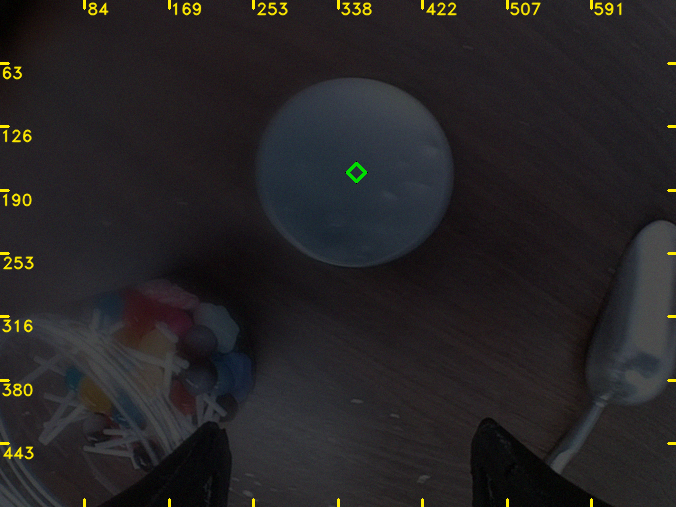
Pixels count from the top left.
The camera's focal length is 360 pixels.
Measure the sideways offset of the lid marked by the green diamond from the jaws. 4 millimeters to the right.
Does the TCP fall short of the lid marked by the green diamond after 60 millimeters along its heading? Yes.
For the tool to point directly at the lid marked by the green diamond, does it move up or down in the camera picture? Up.
